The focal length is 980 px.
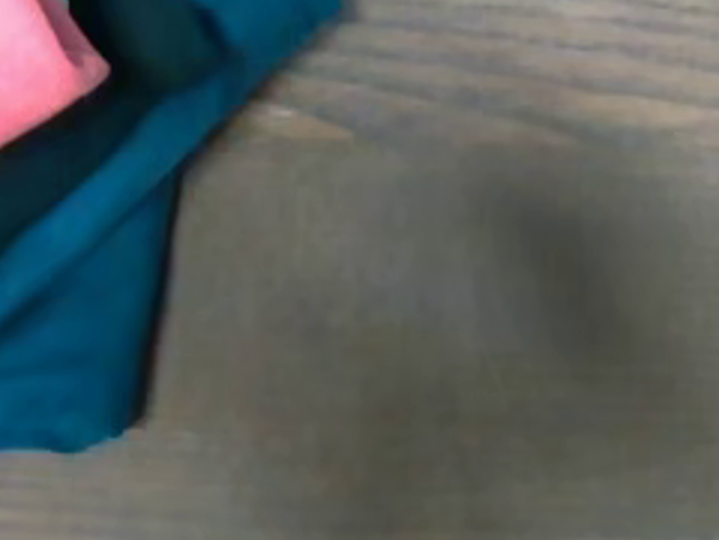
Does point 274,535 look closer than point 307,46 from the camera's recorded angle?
Yes

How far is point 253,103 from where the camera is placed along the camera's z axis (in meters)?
0.343

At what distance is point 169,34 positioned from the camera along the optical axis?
0.280m

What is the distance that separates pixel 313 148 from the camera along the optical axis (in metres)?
0.333

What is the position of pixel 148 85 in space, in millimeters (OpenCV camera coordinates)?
(-53, -48, 283)

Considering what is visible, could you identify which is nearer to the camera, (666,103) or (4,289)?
(4,289)

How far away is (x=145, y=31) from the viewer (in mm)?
274

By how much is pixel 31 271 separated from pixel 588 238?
0.525 feet

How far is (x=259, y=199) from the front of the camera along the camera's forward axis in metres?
0.327

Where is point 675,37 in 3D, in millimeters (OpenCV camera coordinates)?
(111, -82, 335)

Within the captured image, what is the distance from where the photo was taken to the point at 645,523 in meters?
0.267

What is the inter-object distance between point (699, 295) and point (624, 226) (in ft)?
0.109

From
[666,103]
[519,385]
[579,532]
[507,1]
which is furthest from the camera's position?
[507,1]

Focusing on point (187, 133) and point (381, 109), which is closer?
point (187, 133)

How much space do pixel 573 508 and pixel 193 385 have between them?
118mm

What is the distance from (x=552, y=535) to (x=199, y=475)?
0.337 feet

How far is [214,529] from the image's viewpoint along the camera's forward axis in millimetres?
284

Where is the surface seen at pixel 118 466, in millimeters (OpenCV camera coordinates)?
(-67, 57, 297)

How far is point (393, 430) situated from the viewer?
11.39 inches

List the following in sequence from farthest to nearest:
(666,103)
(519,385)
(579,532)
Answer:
(666,103), (519,385), (579,532)

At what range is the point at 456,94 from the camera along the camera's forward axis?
1.101 ft

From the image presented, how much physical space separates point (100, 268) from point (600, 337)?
0.479ft

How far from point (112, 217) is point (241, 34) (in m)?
0.065
